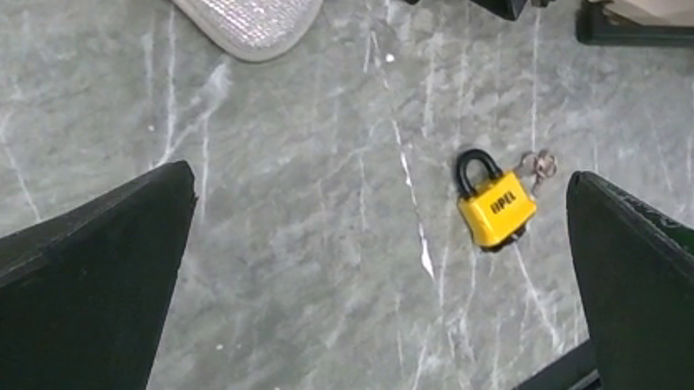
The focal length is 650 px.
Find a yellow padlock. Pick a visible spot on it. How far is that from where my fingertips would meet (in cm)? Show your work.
Where the fingertips would meet: pixel (378, 182), depth ~ 14.9 cm
Yellow padlock: pixel (497, 208), depth ~ 45.0 cm
Ahead = object depth - fingertip depth = 45.0 - 14.9 = 30.1 cm
Right of the fingertips ~ 7.0 cm
Down from the fingertips ~ 5.3 cm
Distance = sqrt(ahead**2 + right**2 + down**2) = sqrt(30.1**2 + 7.0**2 + 5.3**2) = 31.4 cm
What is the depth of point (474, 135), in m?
0.479
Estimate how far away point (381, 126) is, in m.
0.433
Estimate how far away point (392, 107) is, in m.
0.441
